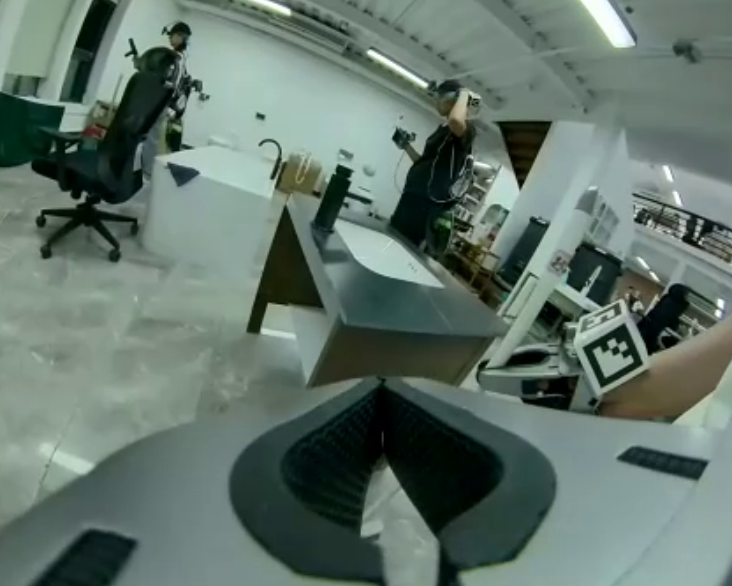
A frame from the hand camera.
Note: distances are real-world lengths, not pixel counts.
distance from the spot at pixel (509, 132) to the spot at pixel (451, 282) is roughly 4.64 meters
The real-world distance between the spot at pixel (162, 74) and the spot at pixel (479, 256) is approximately 3.44 meters.
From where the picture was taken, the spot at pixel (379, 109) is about 4.12 meters away.
